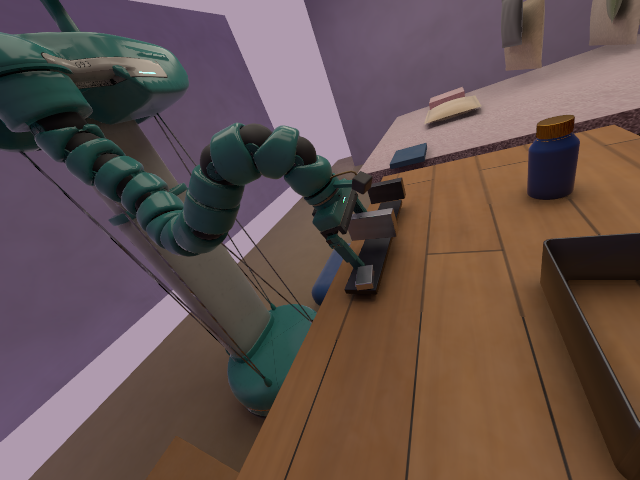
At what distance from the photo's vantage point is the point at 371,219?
486 millimetres

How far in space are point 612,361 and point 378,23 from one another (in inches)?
155.05

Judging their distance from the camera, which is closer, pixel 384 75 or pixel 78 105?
pixel 78 105

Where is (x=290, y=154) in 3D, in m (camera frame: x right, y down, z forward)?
(-0.043, -0.126, 0.354)

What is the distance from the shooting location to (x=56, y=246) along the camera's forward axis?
1.928 metres

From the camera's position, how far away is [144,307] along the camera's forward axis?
2409 mm

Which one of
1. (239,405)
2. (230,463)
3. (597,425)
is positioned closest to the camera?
(597,425)

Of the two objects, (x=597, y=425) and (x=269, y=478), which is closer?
(x=597, y=425)

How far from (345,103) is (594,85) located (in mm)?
2975

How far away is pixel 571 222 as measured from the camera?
40.3 centimetres

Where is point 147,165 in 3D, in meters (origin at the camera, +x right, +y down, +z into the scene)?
(-0.612, -0.264, 0.854)

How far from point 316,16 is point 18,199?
3.698m

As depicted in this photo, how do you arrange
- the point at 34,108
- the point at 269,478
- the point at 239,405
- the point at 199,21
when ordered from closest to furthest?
the point at 269,478 → the point at 34,108 → the point at 239,405 → the point at 199,21

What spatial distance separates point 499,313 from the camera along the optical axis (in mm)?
320

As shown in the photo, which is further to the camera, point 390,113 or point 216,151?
point 390,113

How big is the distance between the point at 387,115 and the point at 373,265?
12.097 feet

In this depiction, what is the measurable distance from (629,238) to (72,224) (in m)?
2.991

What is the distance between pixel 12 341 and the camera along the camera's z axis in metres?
1.703

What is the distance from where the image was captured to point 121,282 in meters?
2.268

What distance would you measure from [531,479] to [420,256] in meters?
0.319

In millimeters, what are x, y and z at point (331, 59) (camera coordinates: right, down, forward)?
(162, -2535, 3380)

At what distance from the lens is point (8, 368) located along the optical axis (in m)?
1.679

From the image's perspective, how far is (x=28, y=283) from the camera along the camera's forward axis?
1.788 m
